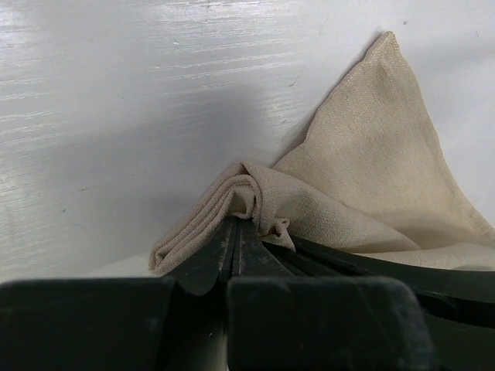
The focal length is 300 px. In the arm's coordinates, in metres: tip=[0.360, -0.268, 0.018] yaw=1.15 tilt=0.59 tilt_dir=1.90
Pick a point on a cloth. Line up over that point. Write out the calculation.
Cloth: at (368, 188)
Where the gripper would land: (232, 216)
Offset right in the picture ≈ 0.093 m
Offset up in the picture ≈ -0.007 m (as if seen from straight overhead; perspective puts the point's pixel above the landing spot)
Picture right, in the arm's axes = (cos(yaw), sin(yaw)) = (cos(1.15), sin(1.15)) = (0.408, 0.913)
Picture up, in the arm's axes = (-sin(yaw), cos(yaw)) = (-0.913, 0.408)
Move = offset right · picture right + offset up · picture up = 0.093 · (0.408, 0.913) + (-0.007) · (-0.913, 0.408) = (0.044, 0.082) m
New position = tip + move = (0.360, -0.268) + (0.044, 0.082) = (0.404, -0.186) m
Distance to move = √(0.044² + 0.082²) = 0.093 m
Lined up to begin with (within 0.02 m)? 0.093 ≥ 0.02, so no
